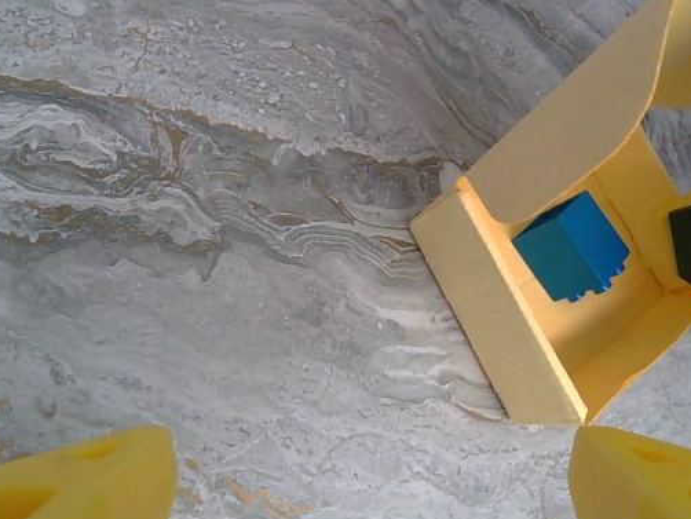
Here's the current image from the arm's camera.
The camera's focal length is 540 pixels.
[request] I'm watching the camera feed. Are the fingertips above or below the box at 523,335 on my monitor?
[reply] Below.
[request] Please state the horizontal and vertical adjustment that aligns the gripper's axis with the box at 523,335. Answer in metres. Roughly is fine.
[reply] 0.06 m to the right; 0.05 m down.
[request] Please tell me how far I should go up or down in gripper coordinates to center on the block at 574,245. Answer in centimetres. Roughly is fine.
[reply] 3 cm down.
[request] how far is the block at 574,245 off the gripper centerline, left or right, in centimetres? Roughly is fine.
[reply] 9 cm to the right.
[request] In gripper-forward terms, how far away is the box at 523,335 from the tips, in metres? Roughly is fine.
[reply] About 0.11 m.
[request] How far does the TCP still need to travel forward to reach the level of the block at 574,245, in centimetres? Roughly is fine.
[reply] About 15 cm.
